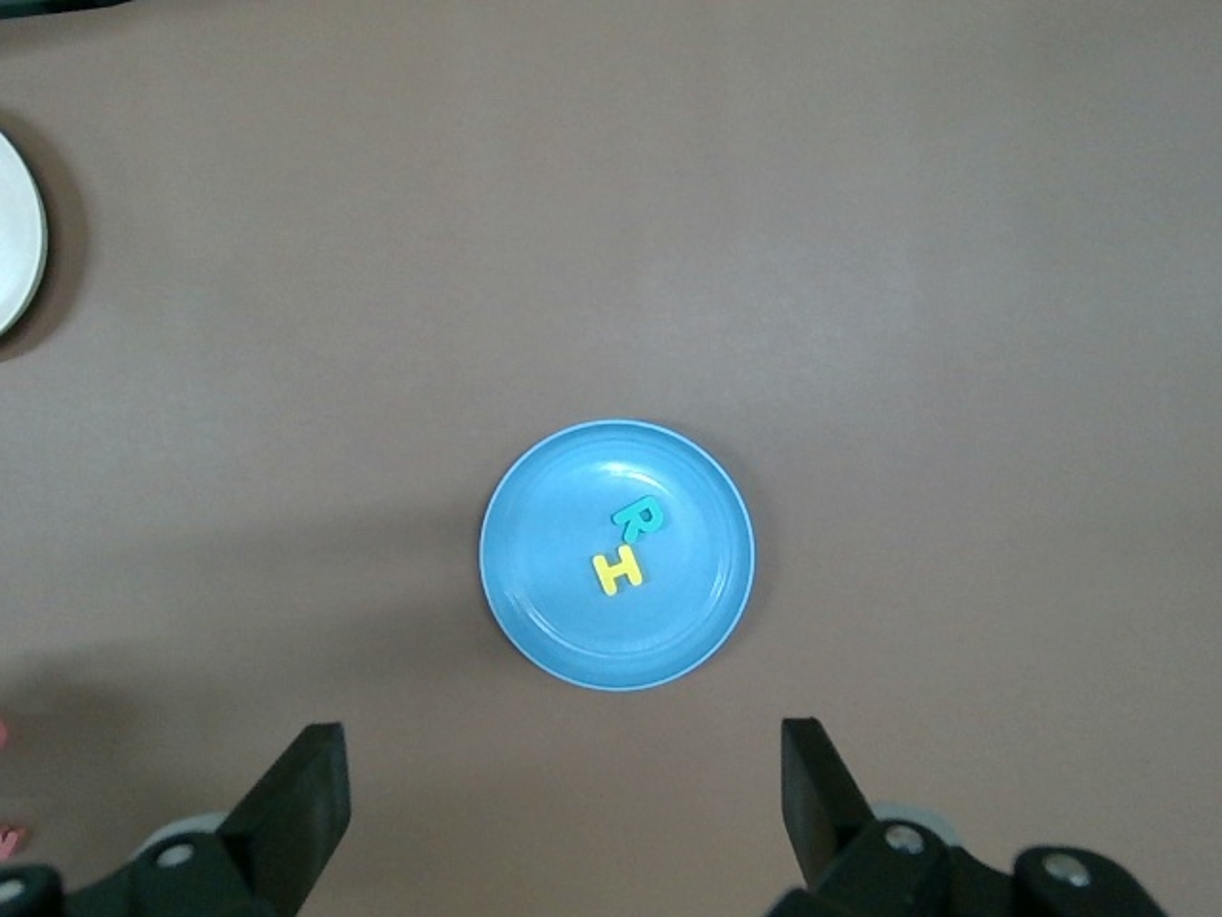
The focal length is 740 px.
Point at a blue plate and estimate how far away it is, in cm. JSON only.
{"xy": [617, 543], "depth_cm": 54.7}
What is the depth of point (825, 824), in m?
0.117
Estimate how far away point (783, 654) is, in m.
0.555
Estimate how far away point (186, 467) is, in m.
0.563
